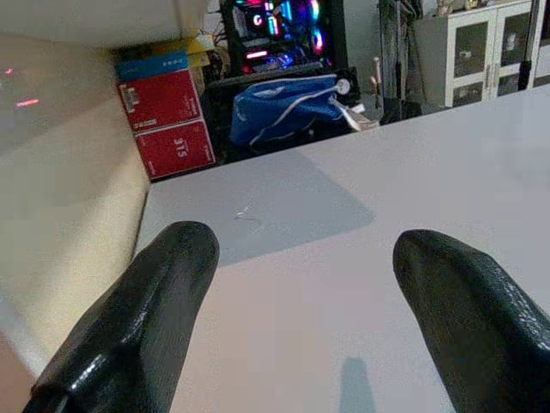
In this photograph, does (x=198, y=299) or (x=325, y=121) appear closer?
(x=198, y=299)

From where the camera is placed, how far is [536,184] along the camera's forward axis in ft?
1.479

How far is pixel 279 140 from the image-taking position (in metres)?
0.903

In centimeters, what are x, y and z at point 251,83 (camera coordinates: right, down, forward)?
(-9.1, -39.7, 113.0)

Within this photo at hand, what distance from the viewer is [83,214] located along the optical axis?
14.63 inches

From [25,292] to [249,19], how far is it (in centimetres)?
123.0

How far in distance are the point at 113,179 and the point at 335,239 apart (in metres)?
0.337

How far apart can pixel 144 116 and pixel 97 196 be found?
35.2 centimetres

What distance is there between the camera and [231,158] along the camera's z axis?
0.856m

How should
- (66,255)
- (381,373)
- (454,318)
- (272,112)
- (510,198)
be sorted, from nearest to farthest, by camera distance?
(454,318) → (381,373) → (66,255) → (510,198) → (272,112)

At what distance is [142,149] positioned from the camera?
74.3 cm

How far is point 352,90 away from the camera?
1.118m

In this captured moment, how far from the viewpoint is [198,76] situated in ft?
3.668

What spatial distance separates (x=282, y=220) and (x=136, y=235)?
0.238 meters

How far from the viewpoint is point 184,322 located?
0.079 meters

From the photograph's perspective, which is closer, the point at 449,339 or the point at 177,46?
the point at 449,339

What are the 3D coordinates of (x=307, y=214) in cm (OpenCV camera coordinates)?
(3.9, 1.2, 48.2)

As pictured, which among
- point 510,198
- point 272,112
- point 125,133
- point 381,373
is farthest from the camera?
point 272,112

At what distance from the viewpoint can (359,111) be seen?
0.953 meters

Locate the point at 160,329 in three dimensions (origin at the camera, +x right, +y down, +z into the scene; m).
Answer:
(-0.023, 0.023, 0.066)

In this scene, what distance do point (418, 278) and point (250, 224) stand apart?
0.398 metres

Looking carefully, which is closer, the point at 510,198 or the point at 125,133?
the point at 510,198

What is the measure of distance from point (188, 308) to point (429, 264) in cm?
6.0
